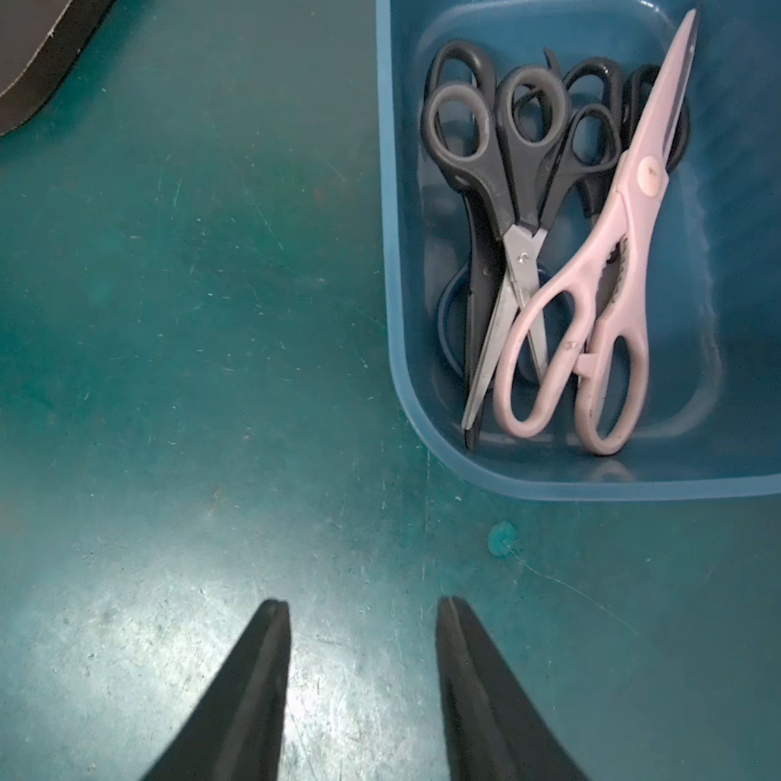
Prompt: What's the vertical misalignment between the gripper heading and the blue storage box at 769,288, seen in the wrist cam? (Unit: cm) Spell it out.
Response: four centimetres up

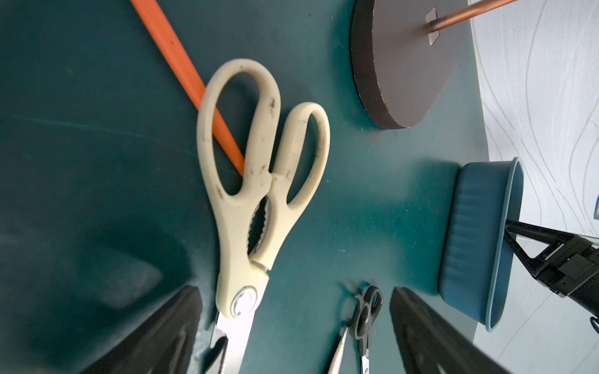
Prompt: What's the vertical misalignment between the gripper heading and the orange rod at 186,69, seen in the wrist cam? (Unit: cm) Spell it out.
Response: nine centimetres up

